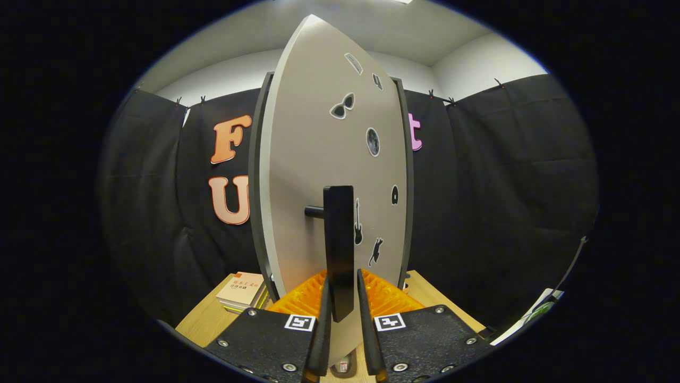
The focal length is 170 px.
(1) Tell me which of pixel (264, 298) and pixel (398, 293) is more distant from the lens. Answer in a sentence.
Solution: Comparing pixel (398, 293) and pixel (264, 298), the more distant object is pixel (264, 298).
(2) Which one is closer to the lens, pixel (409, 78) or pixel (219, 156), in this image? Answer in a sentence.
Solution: For pixel (409, 78) versus pixel (219, 156), closer to the camera is pixel (219, 156).
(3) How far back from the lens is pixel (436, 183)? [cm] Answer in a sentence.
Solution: The camera is separated from pixel (436, 183) by 89.1cm.
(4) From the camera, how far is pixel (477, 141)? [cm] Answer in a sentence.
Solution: The range from the camera to pixel (477, 141) is 79.0cm.
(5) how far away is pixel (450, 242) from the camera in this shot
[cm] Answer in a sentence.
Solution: Measured from the camera, pixel (450, 242) is 92.1cm away.
